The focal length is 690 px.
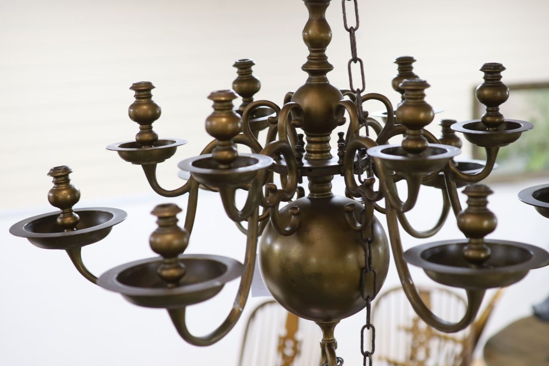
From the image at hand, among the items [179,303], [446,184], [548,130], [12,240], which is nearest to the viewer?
[179,303]

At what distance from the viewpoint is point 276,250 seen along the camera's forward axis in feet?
4.17

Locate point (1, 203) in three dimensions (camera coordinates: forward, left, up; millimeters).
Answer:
(4203, 1616, -118)

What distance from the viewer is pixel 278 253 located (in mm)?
1265

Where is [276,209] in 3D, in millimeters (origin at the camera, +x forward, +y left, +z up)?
(1232, -3, -48)

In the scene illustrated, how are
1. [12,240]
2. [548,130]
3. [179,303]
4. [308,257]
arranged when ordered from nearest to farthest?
[179,303] < [308,257] < [12,240] < [548,130]

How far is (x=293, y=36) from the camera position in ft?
14.8

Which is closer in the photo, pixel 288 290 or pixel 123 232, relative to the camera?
pixel 288 290

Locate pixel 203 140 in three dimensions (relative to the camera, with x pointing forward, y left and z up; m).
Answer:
(4.55, 0.46, 0.28)

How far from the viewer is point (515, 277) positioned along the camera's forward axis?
3.28ft

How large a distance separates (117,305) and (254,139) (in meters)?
3.27

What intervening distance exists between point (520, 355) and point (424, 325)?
56 centimetres

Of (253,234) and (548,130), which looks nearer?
(253,234)

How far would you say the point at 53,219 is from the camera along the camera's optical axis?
1439mm

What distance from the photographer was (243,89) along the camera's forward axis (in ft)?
5.40

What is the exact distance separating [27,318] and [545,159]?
3792mm

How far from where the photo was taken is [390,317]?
5.25m

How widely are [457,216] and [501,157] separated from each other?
412cm

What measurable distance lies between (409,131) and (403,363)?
289 centimetres

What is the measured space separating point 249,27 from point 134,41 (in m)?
0.72

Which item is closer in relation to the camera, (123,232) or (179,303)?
(179,303)

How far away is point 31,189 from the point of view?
4251 millimetres

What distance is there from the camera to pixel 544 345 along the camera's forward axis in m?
3.70
